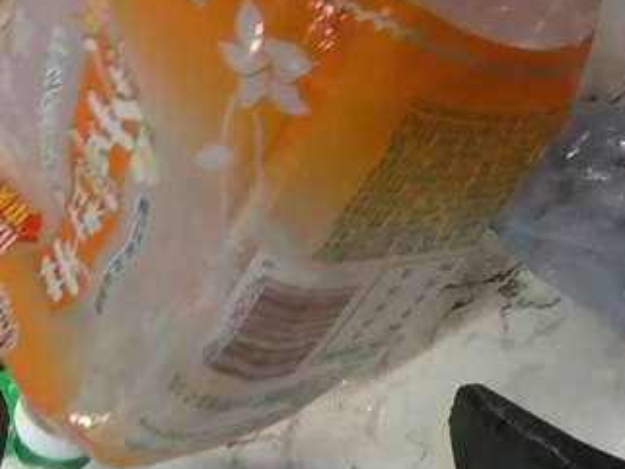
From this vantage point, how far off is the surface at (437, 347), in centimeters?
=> Approximately 20.2 cm.
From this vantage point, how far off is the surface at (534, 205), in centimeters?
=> Approximately 18.3 cm.
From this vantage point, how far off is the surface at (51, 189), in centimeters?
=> Approximately 17.7 cm.
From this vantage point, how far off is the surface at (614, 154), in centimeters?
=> Approximately 16.5 cm.
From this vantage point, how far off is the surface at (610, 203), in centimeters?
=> Approximately 17.1 cm.
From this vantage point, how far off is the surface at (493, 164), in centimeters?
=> Approximately 12.6 cm.
